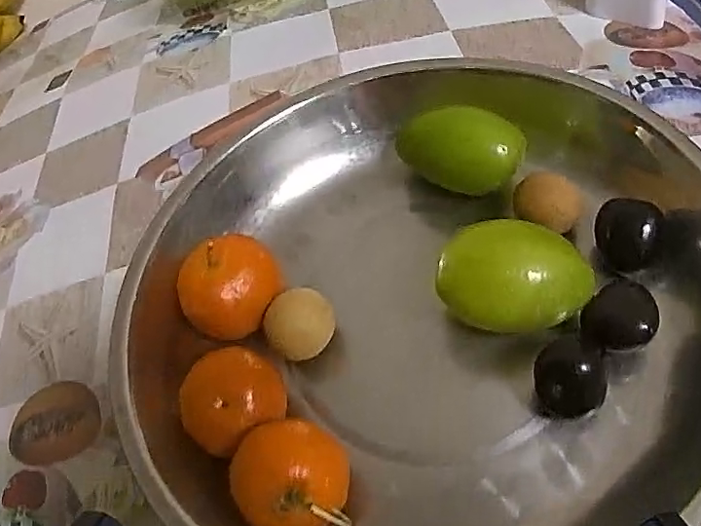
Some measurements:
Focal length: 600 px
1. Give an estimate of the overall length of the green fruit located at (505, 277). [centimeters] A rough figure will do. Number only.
5
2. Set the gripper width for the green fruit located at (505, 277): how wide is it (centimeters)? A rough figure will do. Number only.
4
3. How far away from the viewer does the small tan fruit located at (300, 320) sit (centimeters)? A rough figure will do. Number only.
21
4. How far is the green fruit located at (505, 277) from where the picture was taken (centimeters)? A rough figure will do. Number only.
19
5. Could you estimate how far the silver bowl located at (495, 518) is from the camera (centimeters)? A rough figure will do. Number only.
18
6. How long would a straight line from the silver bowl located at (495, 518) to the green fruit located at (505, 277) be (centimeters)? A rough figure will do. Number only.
8
